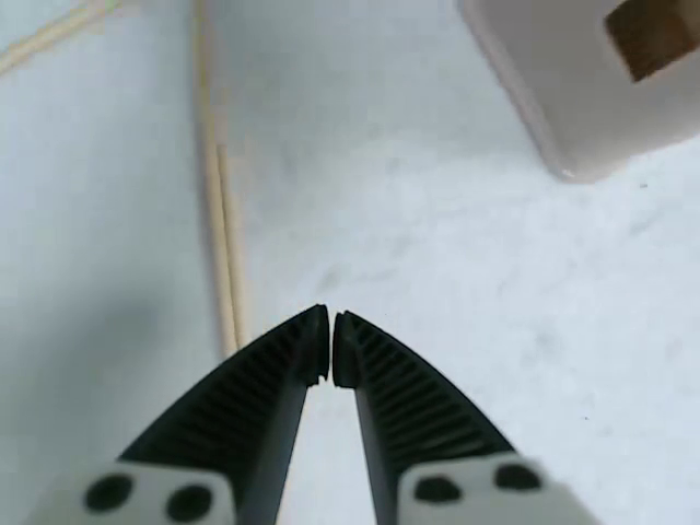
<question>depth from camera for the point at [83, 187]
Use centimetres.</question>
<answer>18.4 centimetres.</answer>
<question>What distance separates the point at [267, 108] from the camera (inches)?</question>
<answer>7.7 inches.</answer>
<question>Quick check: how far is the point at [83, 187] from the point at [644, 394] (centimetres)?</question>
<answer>23.4 centimetres.</answer>
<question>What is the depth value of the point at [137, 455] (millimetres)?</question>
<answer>84 millimetres.</answer>
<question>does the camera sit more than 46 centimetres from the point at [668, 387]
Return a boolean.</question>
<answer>False</answer>
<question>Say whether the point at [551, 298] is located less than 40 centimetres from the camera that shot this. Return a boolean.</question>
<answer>True</answer>
